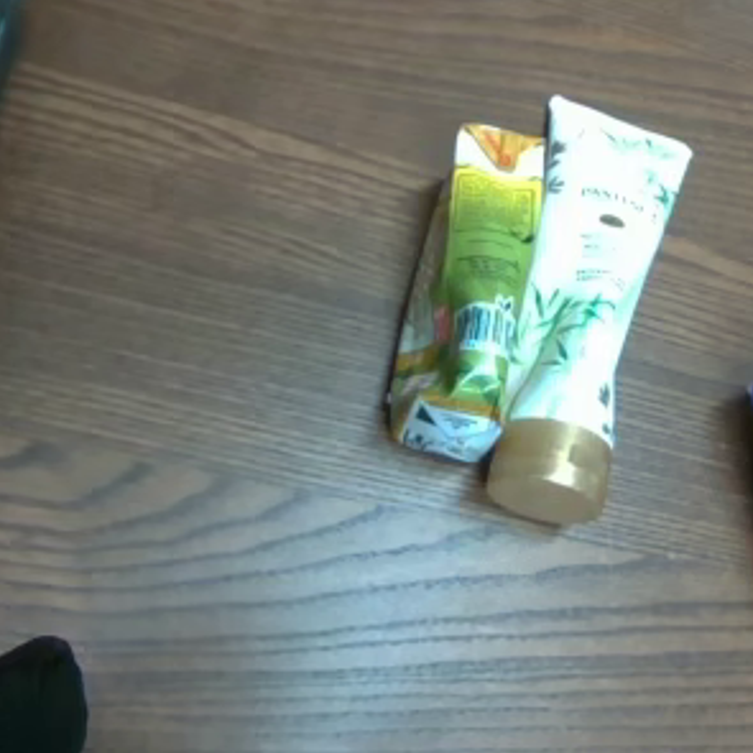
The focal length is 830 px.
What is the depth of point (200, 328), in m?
0.345
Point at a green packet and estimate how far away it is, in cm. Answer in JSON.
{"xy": [463, 363], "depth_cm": 30.5}
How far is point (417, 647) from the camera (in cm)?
33.0
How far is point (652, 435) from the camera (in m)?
0.386
